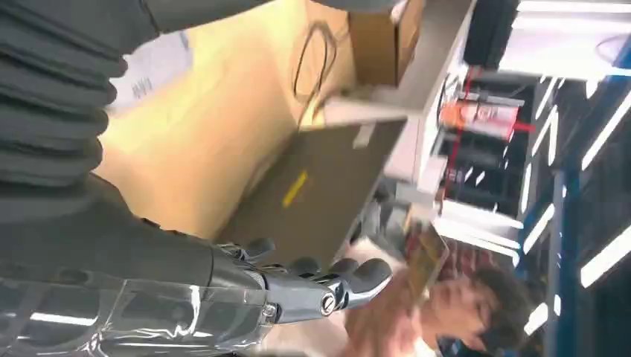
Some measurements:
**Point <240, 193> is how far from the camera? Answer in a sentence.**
I'd say 58.3 centimetres.

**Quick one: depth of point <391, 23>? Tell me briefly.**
Estimated at 76.1 centimetres.

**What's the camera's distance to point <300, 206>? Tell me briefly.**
51.1 centimetres or so.

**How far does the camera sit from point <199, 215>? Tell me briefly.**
49.9 centimetres.

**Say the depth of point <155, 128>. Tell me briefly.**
38.9 centimetres from the camera.

